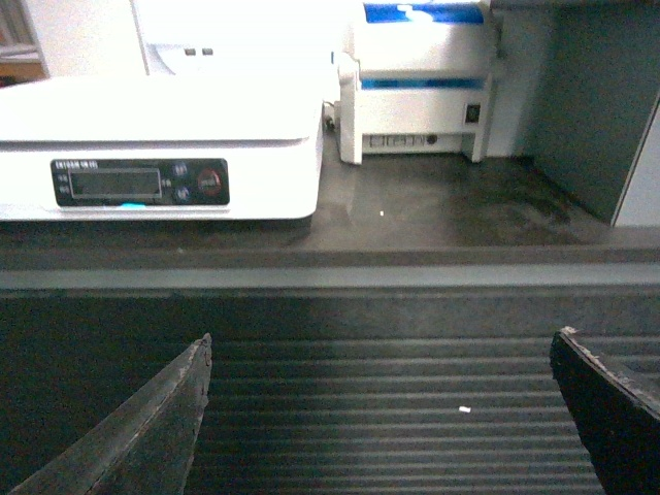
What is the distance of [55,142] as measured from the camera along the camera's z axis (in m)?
0.303

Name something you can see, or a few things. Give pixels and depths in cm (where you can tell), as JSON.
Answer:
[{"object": "scale", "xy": [156, 144], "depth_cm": 30.2}, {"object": "white-and-blue printer", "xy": [418, 77], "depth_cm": 44.8}, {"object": "dark panel", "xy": [603, 103]}]

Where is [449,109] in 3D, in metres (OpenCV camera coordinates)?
(0.123, -0.163, 0.462)

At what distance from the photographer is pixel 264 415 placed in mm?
396

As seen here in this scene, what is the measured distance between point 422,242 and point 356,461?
0.248m

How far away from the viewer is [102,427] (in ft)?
0.239

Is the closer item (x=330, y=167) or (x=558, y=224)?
(x=558, y=224)

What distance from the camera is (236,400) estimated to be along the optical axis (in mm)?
387

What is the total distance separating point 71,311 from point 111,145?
0.139m

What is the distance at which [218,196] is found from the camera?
312 mm

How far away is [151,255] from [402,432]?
0.938 ft

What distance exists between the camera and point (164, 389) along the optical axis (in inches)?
3.21

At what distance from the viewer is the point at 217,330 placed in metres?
0.347

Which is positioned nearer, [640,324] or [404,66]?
[640,324]

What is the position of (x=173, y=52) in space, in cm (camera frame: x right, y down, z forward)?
(-22.7, -28.3, 57.4)

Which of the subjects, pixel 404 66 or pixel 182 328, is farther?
pixel 404 66

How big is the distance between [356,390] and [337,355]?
0.045 m

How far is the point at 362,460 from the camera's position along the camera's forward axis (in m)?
0.429
